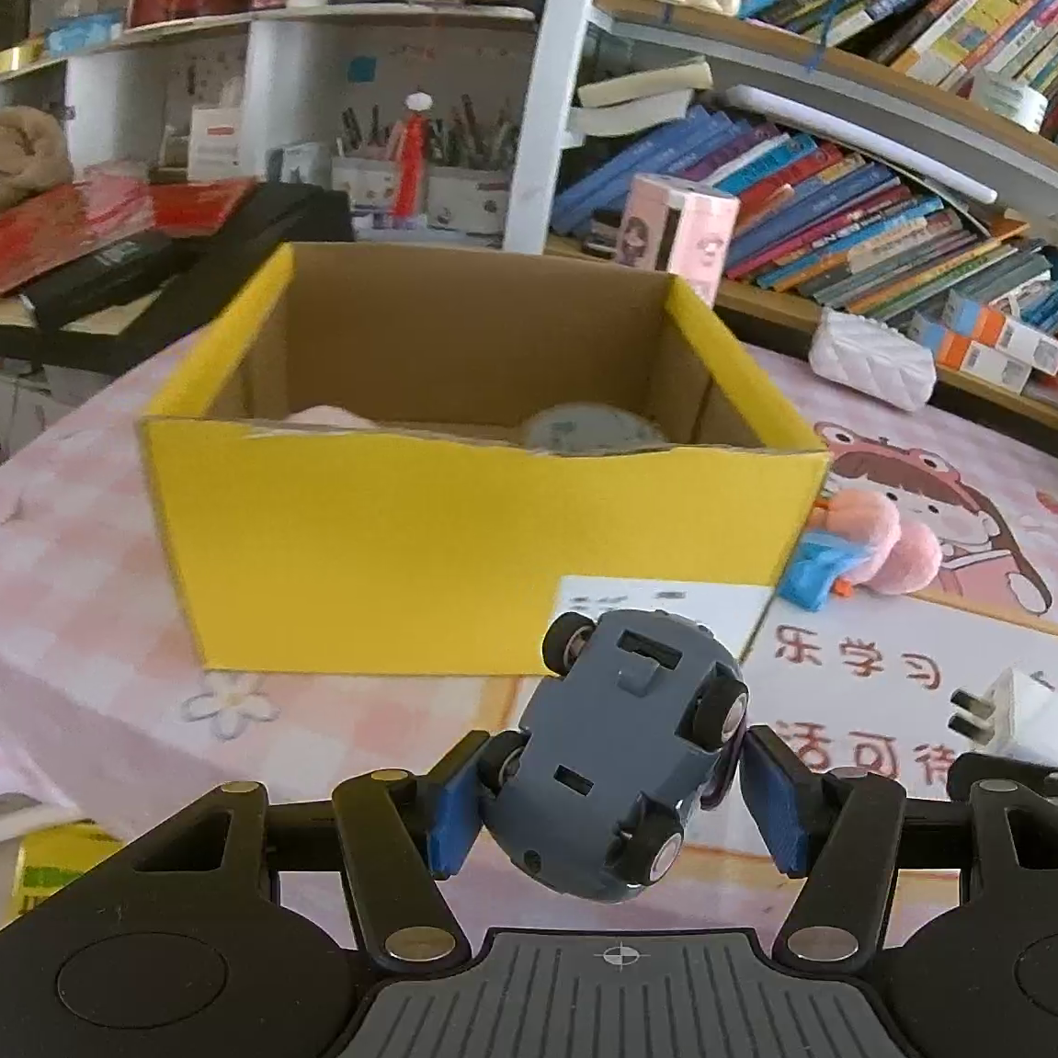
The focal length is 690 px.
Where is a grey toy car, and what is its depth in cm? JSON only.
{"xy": [587, 800], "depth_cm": 12.1}
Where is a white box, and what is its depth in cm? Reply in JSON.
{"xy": [215, 131], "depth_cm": 65.4}
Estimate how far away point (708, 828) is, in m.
0.247
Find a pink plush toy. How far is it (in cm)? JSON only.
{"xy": [904, 559], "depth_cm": 35.8}
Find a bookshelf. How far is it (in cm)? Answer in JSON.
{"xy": [1032, 173], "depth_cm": 59.5}
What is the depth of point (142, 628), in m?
0.251
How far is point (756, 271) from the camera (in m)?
0.709
